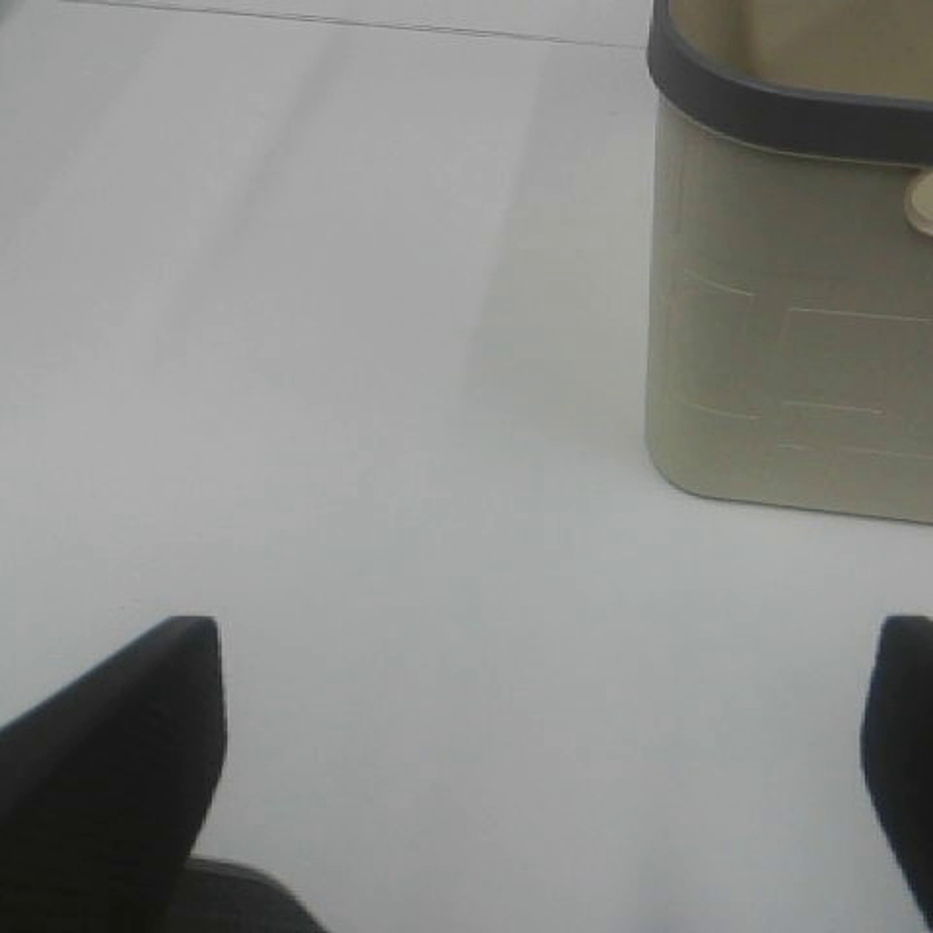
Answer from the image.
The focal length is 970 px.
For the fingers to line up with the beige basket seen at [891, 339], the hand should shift 5in to the right.
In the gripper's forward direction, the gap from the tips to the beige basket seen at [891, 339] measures 9in.
